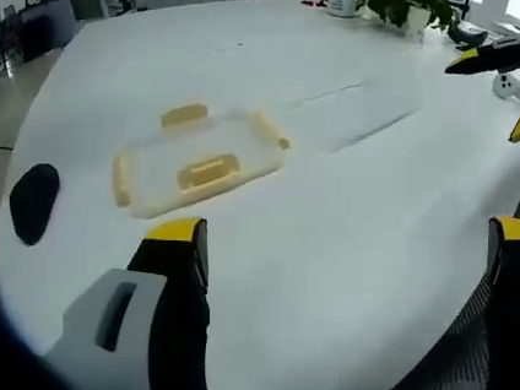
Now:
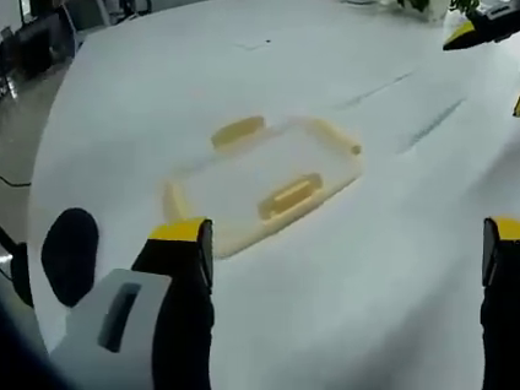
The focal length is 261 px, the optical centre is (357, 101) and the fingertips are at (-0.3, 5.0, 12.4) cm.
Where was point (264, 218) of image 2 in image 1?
[183, 188]
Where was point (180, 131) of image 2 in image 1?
[141, 113]
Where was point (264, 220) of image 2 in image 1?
[183, 189]
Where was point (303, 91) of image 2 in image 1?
[255, 90]
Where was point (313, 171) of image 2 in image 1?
[230, 153]
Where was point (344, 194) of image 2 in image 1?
[263, 180]
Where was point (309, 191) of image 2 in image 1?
[224, 171]
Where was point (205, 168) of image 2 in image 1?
[150, 144]
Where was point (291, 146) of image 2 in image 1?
[226, 133]
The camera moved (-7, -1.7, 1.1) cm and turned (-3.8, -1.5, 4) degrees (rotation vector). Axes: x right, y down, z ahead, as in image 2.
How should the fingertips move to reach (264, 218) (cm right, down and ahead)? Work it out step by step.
Match in image 1: (183, 188)
Lens distortion: too large to triangulate
Depth by eye ≈ 17.7 cm
Right of the camera ≈ -7.2 cm
Down from the camera ≈ 9.0 cm
Offset = (right, down, depth) − fingertips = (-7.2, 9.0, 17.7) − (-0.3, 5.0, 12.4) = (-6.9, 4.0, 5.3) cm
Would the fingertips close on that exact spot? no
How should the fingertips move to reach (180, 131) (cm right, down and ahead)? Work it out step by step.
Match in image 1: (141, 113)
Lens distortion: too large to triangulate
Depth by eye ≈ 26.3 cm
Right of the camera ≈ -21.6 cm
Down from the camera ≈ 3.7 cm
Offset = (right, down, depth) − fingertips = (-21.6, 3.7, 26.3) − (-0.3, 5.0, 12.4) = (-21.3, -1.3, 13.9) cm
Would the fingertips close on that exact spot? no
